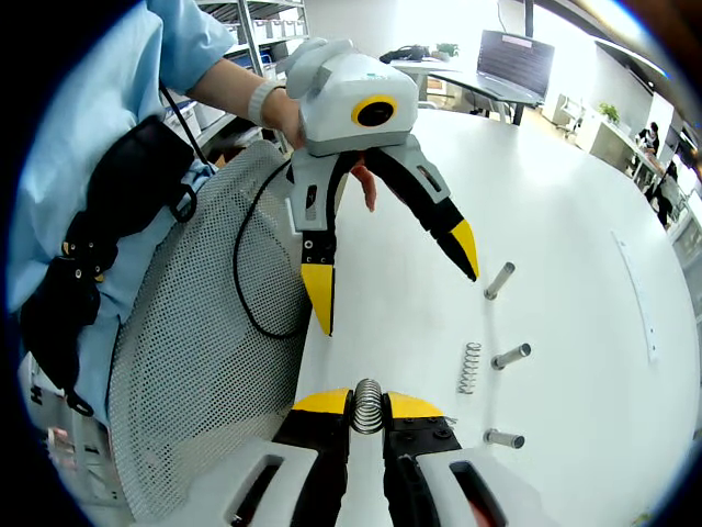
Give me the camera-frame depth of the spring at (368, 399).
3.9 in
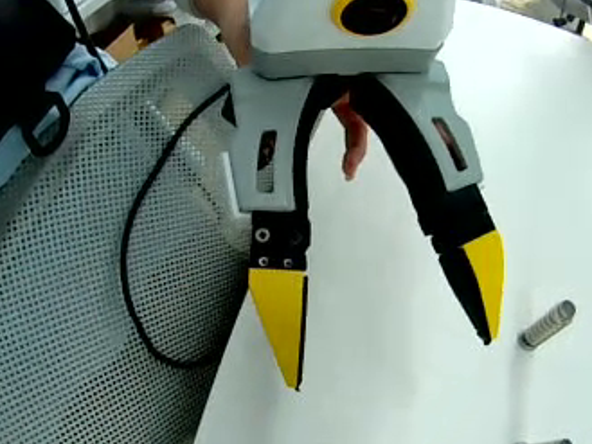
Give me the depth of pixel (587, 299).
9.1 in
